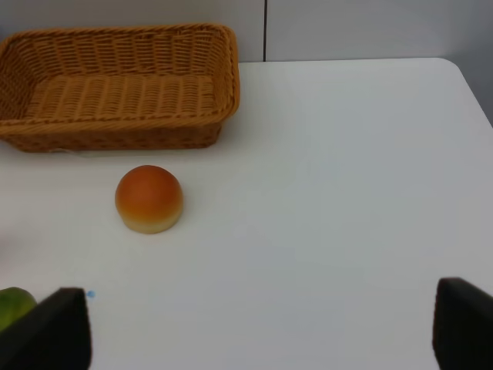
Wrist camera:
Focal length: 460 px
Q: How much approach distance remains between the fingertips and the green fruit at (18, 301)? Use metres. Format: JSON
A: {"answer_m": 0.206}
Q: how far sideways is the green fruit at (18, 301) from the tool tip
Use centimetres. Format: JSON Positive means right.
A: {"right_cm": -18.1}
